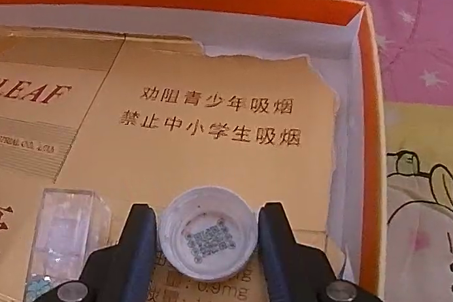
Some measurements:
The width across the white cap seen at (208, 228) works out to 3.0 cm.
